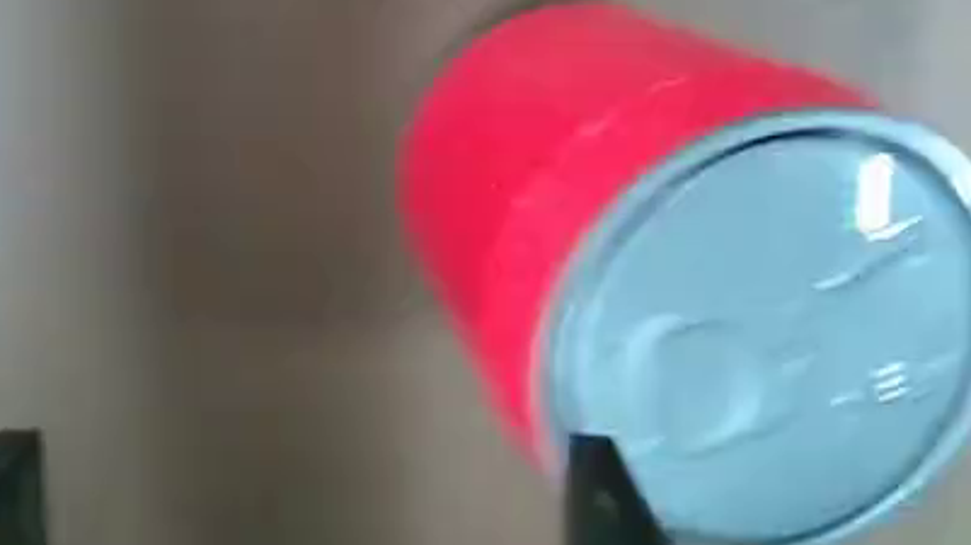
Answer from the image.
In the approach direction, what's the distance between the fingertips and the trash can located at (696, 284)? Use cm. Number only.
14.8

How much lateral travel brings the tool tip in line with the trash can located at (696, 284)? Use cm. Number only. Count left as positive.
-11.4

